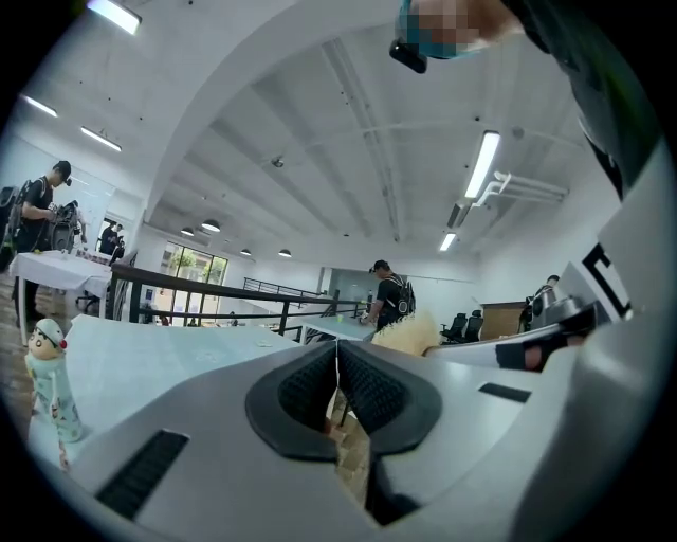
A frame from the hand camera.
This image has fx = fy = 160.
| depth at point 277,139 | 2.4 metres. |
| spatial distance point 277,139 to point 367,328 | 3.5 metres. |
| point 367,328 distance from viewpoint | 2.0 metres. |
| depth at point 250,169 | 3.2 metres. |
